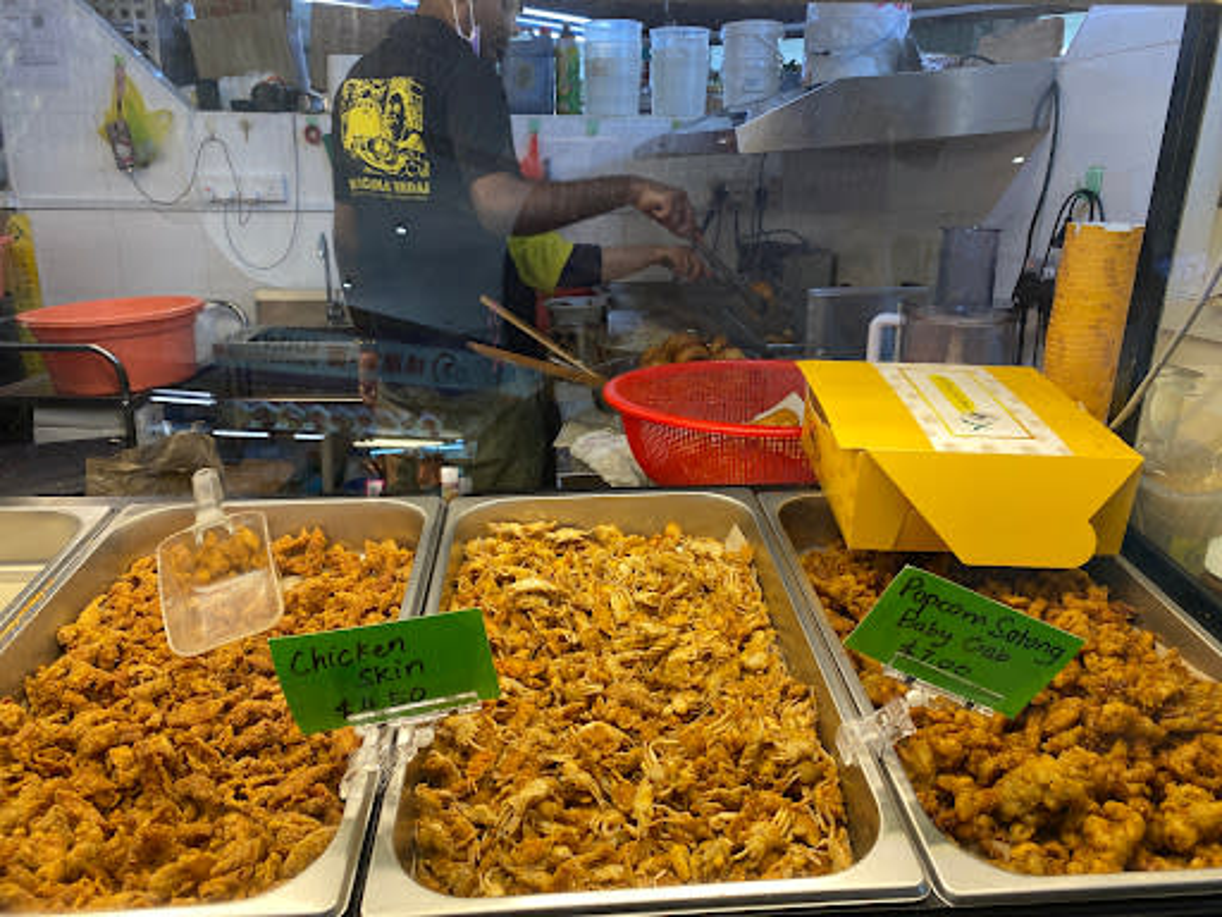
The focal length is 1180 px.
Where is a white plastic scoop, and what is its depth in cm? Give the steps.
Location: (218, 574)
Endpoints: (211, 648), (213, 469)
Size in pixels = √((213 − 211)² + (648 − 469)²) = 179 px
True size ≈ 18.2 cm
Distance from the camera = focal length × true size / size in pixels = 1180 × 18.2 / 179 = 120.0 cm
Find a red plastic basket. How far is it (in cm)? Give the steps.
Location: (712, 423)
Endpoints: (607, 402), (800, 438)
Size in pixels = √((800 − 607)² + (438 − 402)²) = 196 px
True size ≈ 23.5 cm
Distance from the camera = focal length × true size / size in pixels = 1180 × 23.5 / 196 = 141.5 cm
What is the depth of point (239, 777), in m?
1.013
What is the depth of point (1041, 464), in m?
1.035
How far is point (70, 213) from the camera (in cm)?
196.2
